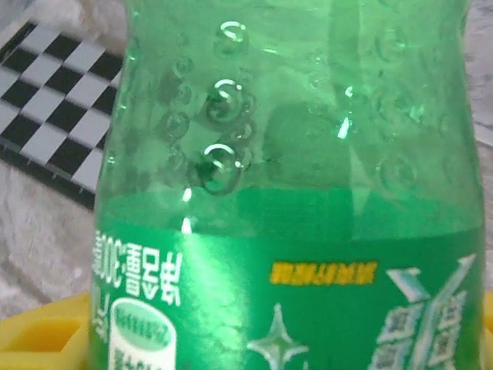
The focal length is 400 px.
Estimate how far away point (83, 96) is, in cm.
48.2
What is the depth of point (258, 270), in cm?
4.9
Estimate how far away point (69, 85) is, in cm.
49.1
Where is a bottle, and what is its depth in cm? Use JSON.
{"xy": [289, 242], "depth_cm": 5.0}
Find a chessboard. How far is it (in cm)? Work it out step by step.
Pixel: (35, 108)
Edge pixels: (13, 165), (83, 41)
Size in the image = √((83 − 13)² + (165 − 41)²) = 142 px
Physical size ≈ 18.1 cm
Depth = focal length × physical size ÷ size in the image = 400 × 18.1 ÷ 142 = 51.0 cm
